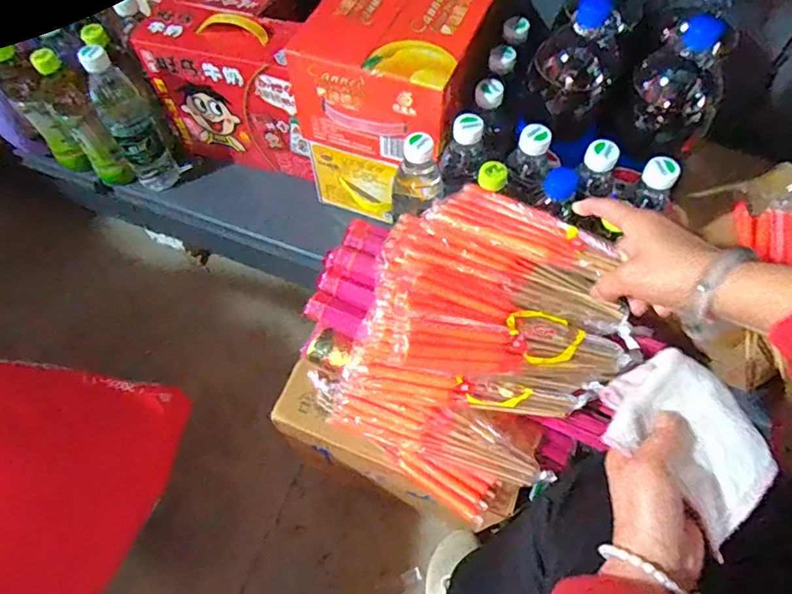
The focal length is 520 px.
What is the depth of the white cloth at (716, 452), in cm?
40.1
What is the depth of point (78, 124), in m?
0.76
